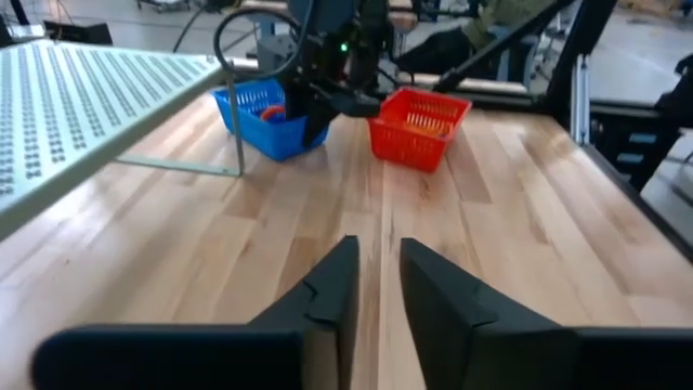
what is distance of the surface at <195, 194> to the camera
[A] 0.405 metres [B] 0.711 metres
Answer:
[A] 0.405 metres
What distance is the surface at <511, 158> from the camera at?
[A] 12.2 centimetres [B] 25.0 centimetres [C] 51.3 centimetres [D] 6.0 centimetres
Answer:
[C] 51.3 centimetres
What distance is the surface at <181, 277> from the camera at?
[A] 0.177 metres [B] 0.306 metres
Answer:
[B] 0.306 metres
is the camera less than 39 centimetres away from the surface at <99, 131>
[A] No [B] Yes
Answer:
[B] Yes
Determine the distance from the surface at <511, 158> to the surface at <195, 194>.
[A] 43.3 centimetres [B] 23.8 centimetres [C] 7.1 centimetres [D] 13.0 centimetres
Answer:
[A] 43.3 centimetres
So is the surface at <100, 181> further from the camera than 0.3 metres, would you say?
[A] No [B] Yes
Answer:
[B] Yes
